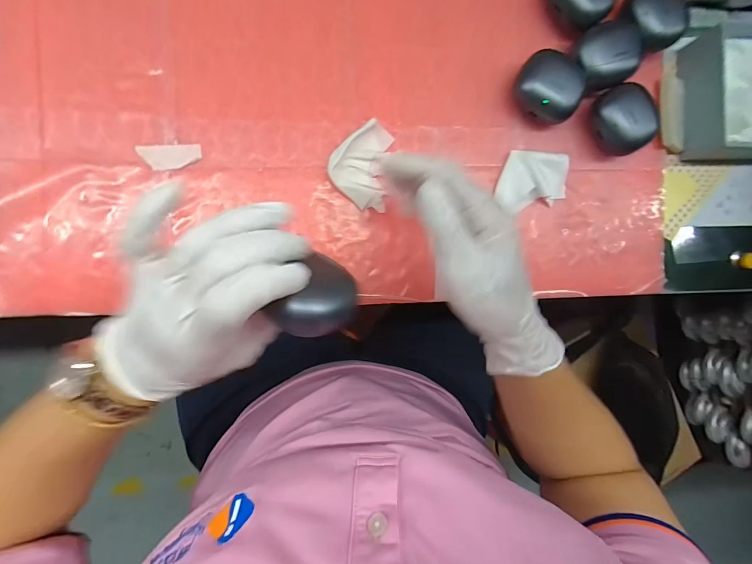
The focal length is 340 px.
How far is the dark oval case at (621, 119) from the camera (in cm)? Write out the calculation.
Opposite edges: (626, 82), (626, 155)
True size ≈ 6.5 cm
Apparent size = 155 - 82 = 73 px
Distance from the camera = focal length × true size / apparent size = 340 × 6.5 / 73 = 30.3 cm
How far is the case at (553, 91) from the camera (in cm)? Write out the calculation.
Opposite edges: (549, 49), (549, 125)
True size ≈ 6.6 cm
Apparent size = 125 - 49 = 76 px
Distance from the camera = focal length × true size / apparent size = 340 × 6.6 / 76 = 29.5 cm
